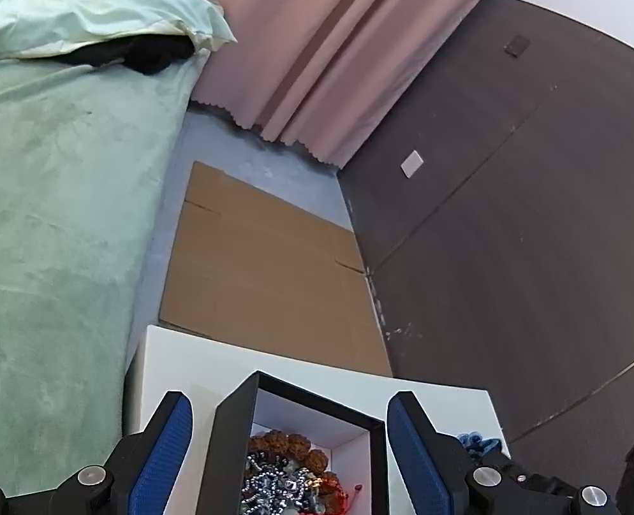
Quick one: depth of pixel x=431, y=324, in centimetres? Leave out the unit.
106.9

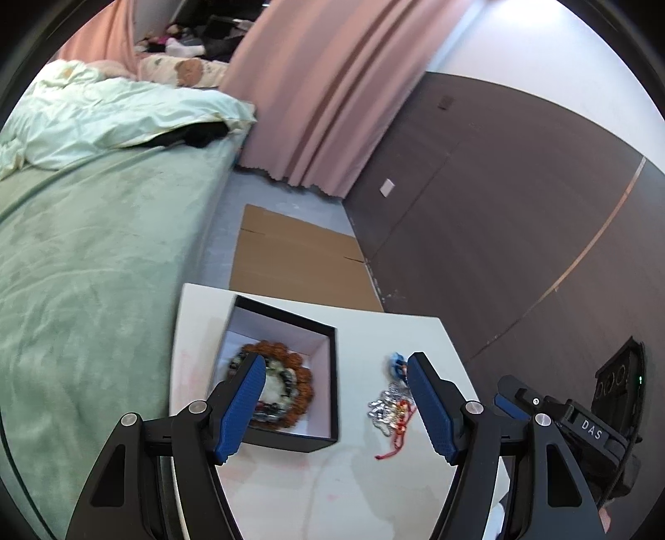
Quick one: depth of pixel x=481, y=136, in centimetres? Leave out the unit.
79.1

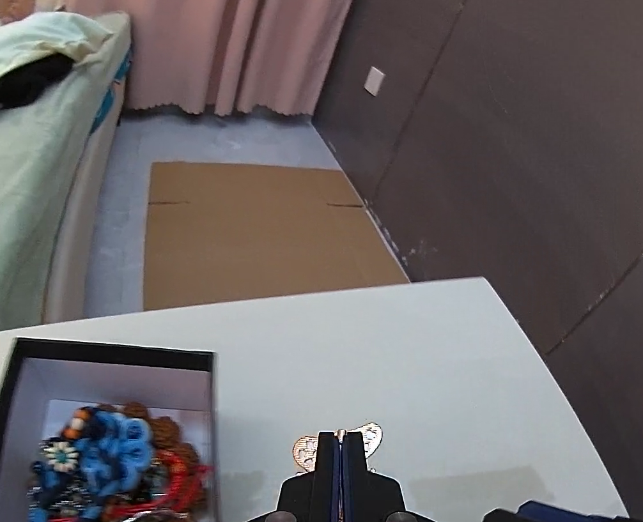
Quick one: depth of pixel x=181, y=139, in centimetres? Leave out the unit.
134.5

